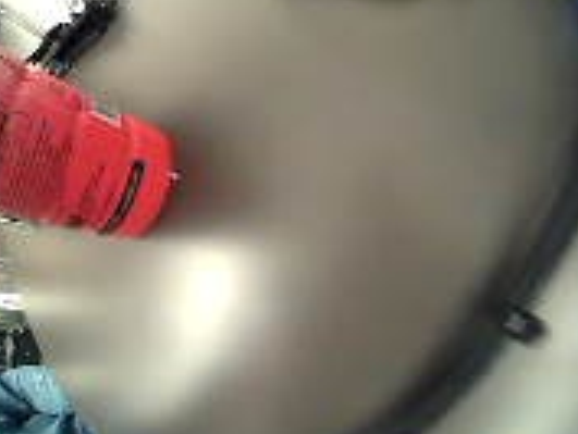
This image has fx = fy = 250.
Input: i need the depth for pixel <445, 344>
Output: Pixel <445, 344> is at a depth of 7.7cm.
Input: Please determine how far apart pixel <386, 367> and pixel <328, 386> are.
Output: Pixel <386, 367> and pixel <328, 386> sit about 2.4cm from each other.
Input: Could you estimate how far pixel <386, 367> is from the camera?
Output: From the lens, pixel <386, 367> is about 8.3cm away.
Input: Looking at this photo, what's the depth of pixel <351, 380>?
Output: The estimated depth of pixel <351, 380> from the camera is 8.6cm.
